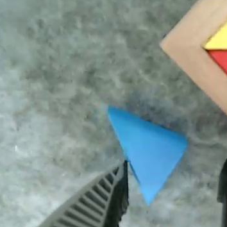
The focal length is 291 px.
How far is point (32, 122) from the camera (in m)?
0.115
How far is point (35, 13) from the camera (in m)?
0.099
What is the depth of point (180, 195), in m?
0.131
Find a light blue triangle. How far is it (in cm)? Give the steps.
Pixel: (147, 147)
Endpoints: (125, 157), (179, 133)
Span in the image = √((179 − 125)² + (157 − 133)²) = 59 px
Physical span ≈ 2.2 cm
Distance from the camera = focal length × physical span ÷ span in the image = 291 × 2.2 ÷ 59 = 10.9 cm
